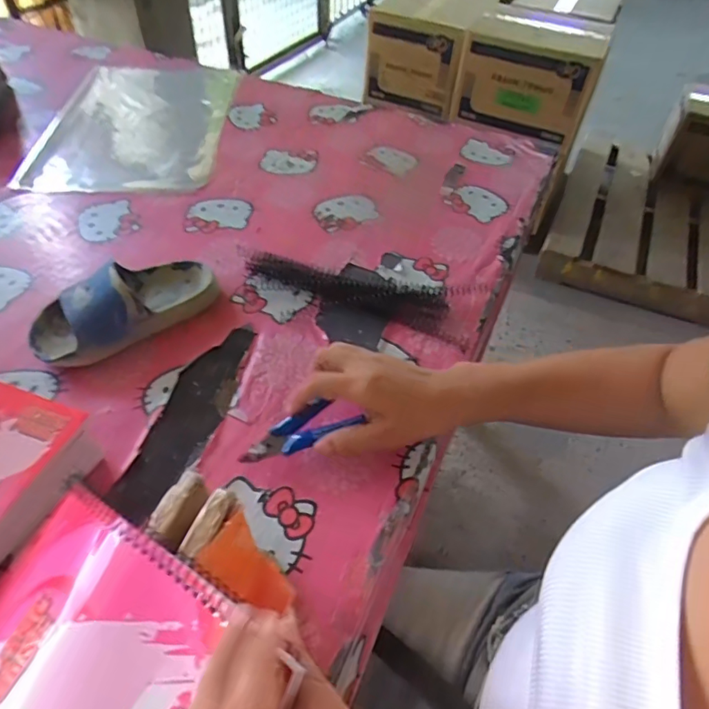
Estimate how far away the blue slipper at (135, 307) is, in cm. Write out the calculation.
Opposite edges: (31, 349), (207, 265)
Physical size across the line of sight ≈ 18.8 cm
Size in the image = √((207 - 31)² + (349 - 265)²) = 195 px
Focal length ≈ 510 px
Distance from the camera = focal length × physical size / size in the image = 510 × 18.8 / 195 = 49.2 cm
